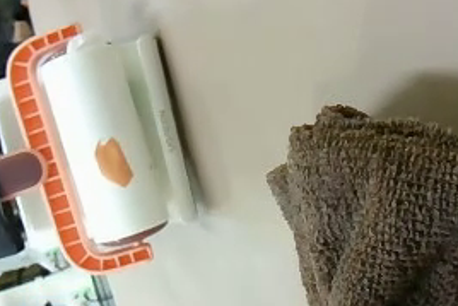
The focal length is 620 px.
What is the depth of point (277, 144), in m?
0.24
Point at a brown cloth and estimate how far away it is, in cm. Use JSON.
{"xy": [416, 221], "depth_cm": 11.7}
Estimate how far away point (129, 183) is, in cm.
31.2
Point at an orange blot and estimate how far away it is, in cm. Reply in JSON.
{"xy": [111, 158], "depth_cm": 30.8}
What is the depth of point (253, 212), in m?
0.29
